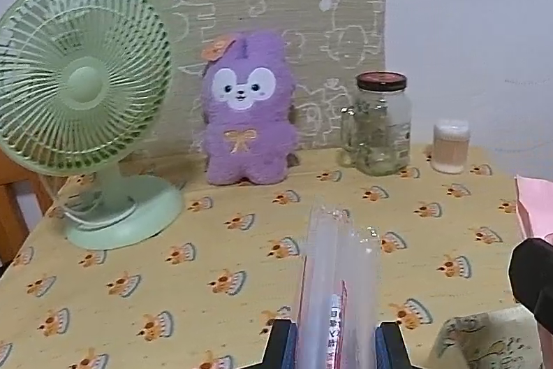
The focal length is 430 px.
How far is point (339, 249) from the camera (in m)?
0.128
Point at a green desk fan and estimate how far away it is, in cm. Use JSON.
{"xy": [75, 66], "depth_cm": 32.9}
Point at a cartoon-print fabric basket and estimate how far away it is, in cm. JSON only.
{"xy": [487, 359], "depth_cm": 24.8}
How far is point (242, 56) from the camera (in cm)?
57.3
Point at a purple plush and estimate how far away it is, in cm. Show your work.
Position in the image: (250, 138)
Endpoints: (203, 108), (290, 108)
Apparent size = 290 − 203 = 87 px
Physical size ≈ 12.3 cm
Depth = focal length × physical size / apparent size = 430 × 12.3 / 87 = 60.8 cm
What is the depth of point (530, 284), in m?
0.108
